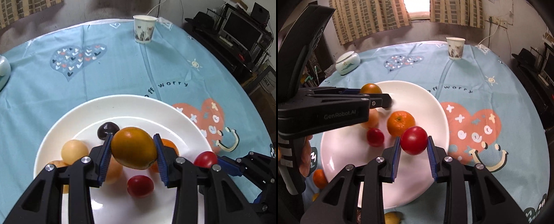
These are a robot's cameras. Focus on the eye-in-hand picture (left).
the small red fruit at pixel (140, 186) distance from the white plate at pixel (112, 106): 12.1 cm.
d_depth(the white plate at pixel (112, 106), the yellow-orange fruit at pixel (133, 148)): 9.4 cm.
point-to-point distance point (222, 74)–the yellow-orange fruit at pixel (133, 148): 35.8 cm.
the small red fruit at pixel (140, 186) camera distance: 13.0 cm.
proximity winner point (222, 74) vs point (210, 54): Point (222, 74).
